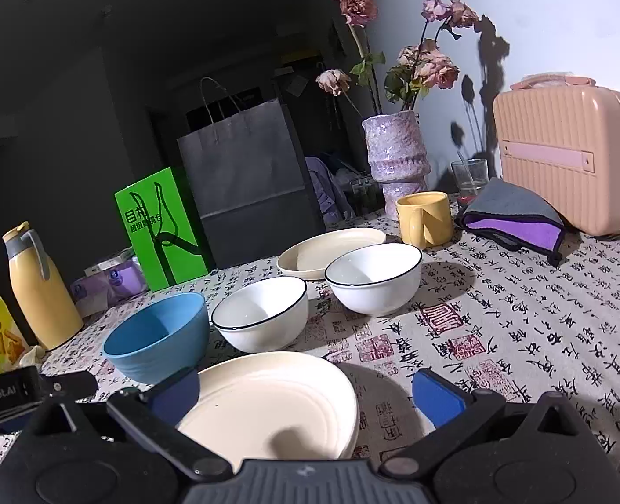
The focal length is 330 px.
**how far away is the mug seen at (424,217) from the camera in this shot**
Depth: 21.1 inches.

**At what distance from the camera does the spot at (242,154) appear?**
It's roughly 27.6 inches from the lens.

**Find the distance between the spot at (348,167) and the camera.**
Its depth is about 100.7 inches.

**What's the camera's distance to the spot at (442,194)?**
Estimated at 22.8 inches.

